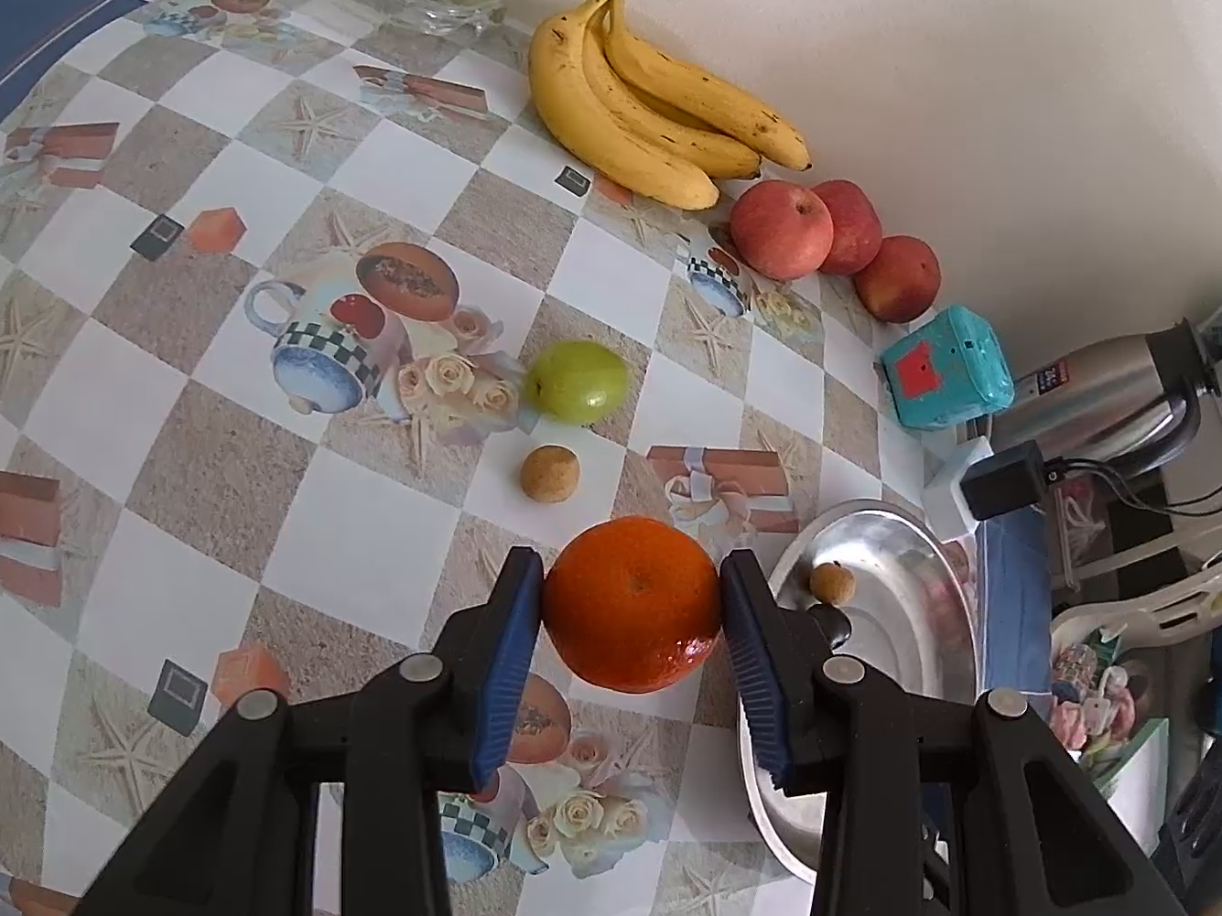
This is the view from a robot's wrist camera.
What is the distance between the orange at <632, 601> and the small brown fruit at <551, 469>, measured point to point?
13.0 cm.
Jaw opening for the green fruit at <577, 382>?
4.5 cm.
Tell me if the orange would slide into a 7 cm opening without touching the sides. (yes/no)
Yes.
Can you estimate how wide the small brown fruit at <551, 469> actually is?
2.5 cm.
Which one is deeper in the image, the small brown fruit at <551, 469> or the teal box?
The teal box.
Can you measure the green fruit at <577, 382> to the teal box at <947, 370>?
29.9 cm.
